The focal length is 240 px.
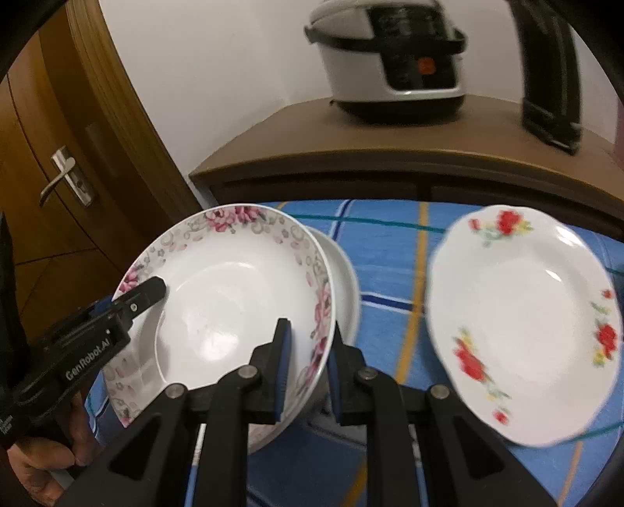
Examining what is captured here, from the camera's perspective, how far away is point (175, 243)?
0.18 meters

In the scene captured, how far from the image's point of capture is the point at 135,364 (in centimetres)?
13.1

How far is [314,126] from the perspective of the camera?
0.33m

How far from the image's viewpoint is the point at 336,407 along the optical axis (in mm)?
69

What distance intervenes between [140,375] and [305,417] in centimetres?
11.8

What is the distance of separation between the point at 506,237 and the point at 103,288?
2.222 feet

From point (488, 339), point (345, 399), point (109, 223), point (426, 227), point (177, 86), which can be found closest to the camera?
point (345, 399)

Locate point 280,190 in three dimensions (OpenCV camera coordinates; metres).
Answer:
(-0.034, -0.105, 0.320)

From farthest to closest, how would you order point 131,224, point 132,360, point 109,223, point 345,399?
point 131,224
point 109,223
point 132,360
point 345,399

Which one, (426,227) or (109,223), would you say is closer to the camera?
(426,227)

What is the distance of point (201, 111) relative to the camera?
0.35 metres

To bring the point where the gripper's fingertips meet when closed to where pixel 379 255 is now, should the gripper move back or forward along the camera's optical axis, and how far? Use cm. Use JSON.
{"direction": "forward", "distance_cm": 5.3}

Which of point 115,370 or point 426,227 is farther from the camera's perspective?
point 426,227

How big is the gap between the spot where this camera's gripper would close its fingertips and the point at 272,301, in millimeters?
32

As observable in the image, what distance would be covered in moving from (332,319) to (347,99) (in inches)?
11.71

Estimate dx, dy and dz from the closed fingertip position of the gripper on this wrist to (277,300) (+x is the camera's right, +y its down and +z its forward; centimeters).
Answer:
(-1.8, -1.6, 1.7)

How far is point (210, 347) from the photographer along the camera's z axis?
142 mm

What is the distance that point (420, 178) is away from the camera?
0.747 ft

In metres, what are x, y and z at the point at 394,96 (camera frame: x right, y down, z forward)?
(0.105, -0.200, 0.214)

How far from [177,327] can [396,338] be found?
150 millimetres

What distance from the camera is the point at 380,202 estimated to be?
0.744 ft

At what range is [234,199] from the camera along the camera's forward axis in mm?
373

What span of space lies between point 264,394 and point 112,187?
20.84 inches

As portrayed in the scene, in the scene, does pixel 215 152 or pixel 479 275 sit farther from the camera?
pixel 215 152

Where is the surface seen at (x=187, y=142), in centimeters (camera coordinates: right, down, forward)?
(-20.8, -22.0, 34.6)

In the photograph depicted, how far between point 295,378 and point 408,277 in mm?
106

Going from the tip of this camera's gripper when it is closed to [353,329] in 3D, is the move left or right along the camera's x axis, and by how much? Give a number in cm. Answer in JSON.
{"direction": "right", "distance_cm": 2.9}
